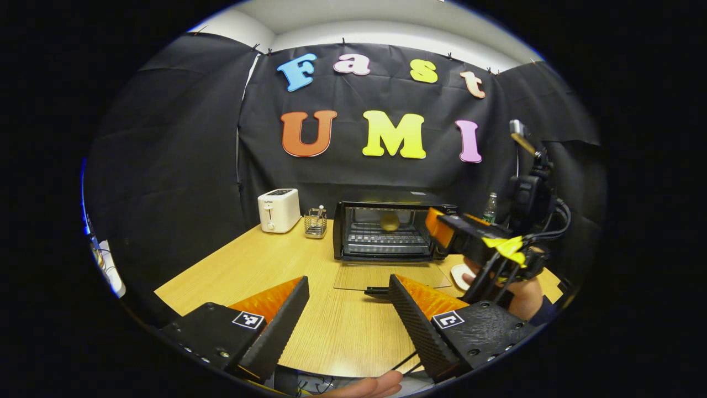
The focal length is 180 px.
### From this vantage point, how far off is the spot at pixel column 444, row 101? (Unit: meters)
0.796 metres

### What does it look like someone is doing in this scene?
Someone seems to be using hand-held grippers to work with the toaster oven on the table.

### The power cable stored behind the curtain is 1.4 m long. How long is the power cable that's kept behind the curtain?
The power cable behind the curtain is 1.4 m long.

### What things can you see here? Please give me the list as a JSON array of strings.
["gripper with orange and black fingers", "second hand-held gripper", "wooden table", "black toaster oven", "white toaster", "wire rack", "bottle", "white plate", "colourful letters", "black curtain", "human hands"]

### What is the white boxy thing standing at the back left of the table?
It is a white toaster.

